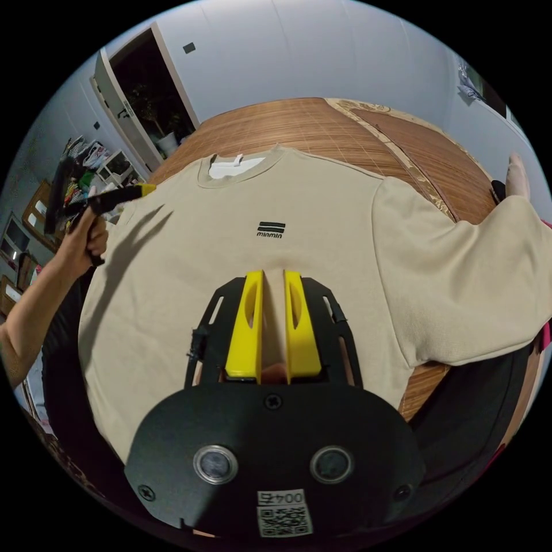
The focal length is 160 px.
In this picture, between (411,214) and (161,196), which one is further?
(161,196)

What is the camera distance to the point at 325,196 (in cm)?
21.9

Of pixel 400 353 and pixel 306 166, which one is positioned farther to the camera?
pixel 306 166

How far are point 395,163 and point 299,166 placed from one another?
0.228 metres

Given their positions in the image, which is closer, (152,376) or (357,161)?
(152,376)

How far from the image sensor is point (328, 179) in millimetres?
234

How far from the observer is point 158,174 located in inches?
16.41

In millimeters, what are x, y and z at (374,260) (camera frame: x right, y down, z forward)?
(112, -25, 164)

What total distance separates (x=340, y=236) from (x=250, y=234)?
118 mm

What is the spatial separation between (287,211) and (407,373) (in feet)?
0.820

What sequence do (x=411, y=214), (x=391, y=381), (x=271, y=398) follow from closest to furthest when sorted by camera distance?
(x=271, y=398)
(x=391, y=381)
(x=411, y=214)

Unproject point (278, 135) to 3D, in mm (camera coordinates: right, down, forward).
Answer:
(5, -428, 362)

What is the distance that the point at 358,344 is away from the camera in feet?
0.451

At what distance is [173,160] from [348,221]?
688 mm

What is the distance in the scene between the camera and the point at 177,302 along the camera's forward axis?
19.6cm

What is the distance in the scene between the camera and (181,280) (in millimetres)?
209

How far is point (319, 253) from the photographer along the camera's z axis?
0.604ft

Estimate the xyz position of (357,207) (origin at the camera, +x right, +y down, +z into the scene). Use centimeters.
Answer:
(11.4, -10.4, 19.8)

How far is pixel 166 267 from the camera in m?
0.225

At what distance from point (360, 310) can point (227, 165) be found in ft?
1.315

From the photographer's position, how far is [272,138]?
1.179ft

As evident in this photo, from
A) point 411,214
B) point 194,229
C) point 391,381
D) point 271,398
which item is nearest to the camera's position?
point 271,398
